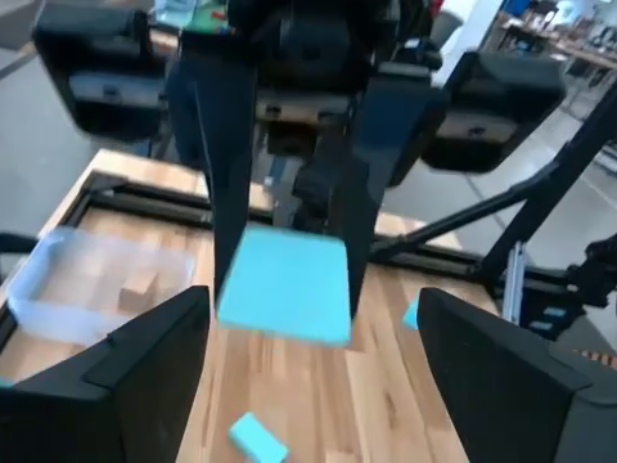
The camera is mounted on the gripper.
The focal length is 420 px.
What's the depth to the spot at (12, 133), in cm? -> 224 cm
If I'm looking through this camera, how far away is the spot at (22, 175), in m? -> 1.98 m
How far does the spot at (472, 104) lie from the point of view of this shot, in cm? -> 17 cm
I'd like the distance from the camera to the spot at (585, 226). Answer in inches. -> 136 in
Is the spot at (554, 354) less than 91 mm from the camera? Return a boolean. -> true
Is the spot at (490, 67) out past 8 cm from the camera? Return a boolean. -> true
